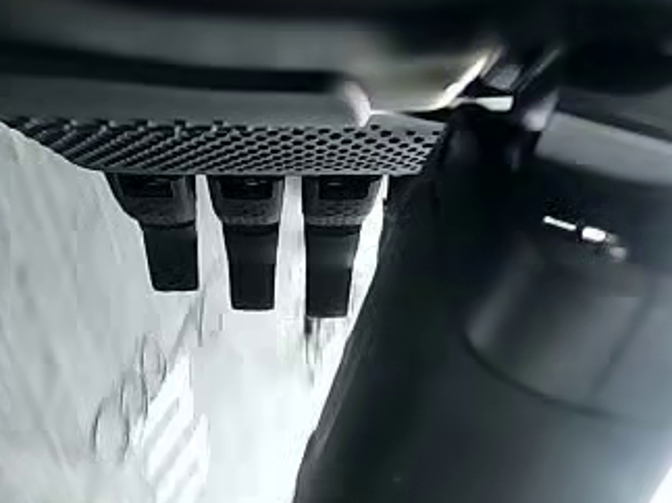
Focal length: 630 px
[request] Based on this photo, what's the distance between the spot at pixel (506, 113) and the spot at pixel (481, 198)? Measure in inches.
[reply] 0.5 inches.
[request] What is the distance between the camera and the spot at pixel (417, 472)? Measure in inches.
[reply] 3.2 inches.
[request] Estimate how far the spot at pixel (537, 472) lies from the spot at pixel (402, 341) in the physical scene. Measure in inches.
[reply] 0.9 inches.
